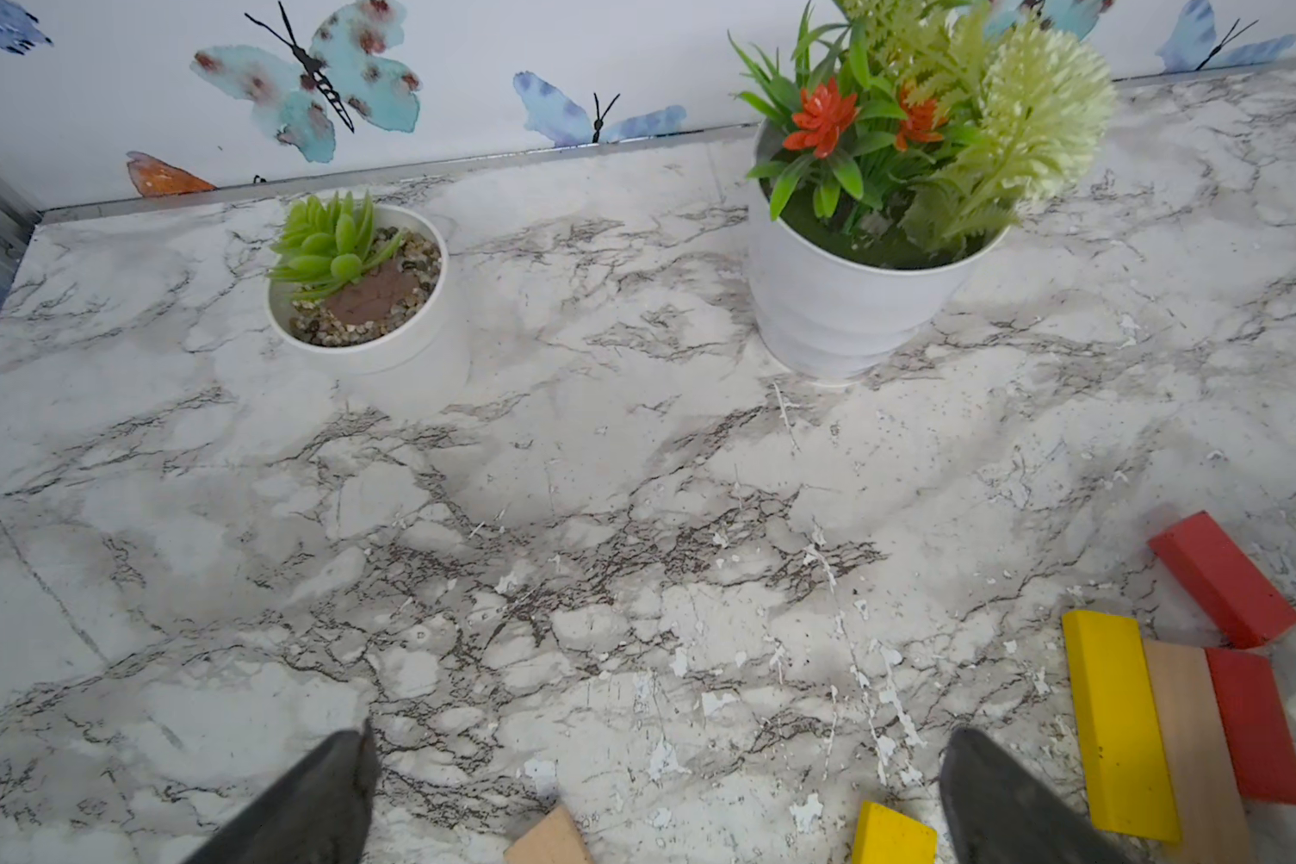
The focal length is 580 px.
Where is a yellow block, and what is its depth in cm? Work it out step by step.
Location: (1122, 749)
Edge pixels: (1078, 734), (1158, 720)
Size in the image = √((1158 - 1078)² + (734 - 720)²) = 81 px
Physical size ≈ 3.8 cm
Depth = focal length · physical size / size in the image = 580 · 3.8 / 81 = 27.2 cm
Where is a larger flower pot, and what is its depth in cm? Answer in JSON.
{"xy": [835, 312], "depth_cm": 29.3}
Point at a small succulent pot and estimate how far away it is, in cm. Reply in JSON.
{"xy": [405, 373], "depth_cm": 30.9}
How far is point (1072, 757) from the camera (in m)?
0.283
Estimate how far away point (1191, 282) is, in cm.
40.3
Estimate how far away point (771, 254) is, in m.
0.292
